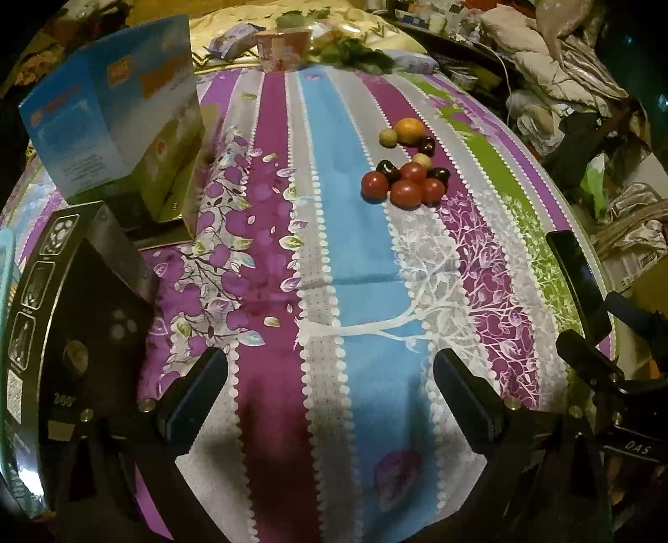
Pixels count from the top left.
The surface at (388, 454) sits 139 mm from the camera.
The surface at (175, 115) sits 170 mm from the camera.
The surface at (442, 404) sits 156 mm from the camera.
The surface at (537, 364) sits 172 mm from the camera.
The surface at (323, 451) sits 139 mm from the camera.
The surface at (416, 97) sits 375 mm from the camera.
